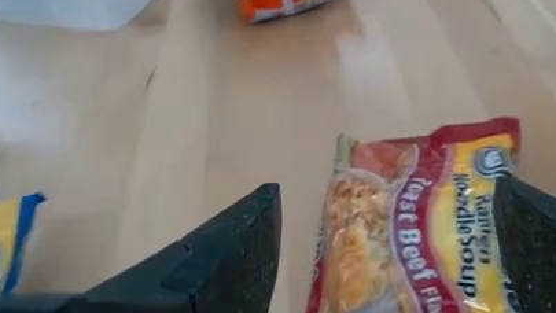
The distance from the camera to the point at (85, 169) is 0.31 meters.
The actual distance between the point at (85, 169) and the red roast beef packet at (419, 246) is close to 0.22 meters.
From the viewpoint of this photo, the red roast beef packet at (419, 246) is 0.19 meters away.
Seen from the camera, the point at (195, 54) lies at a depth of 0.38 meters.
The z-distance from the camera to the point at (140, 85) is 0.36 meters.
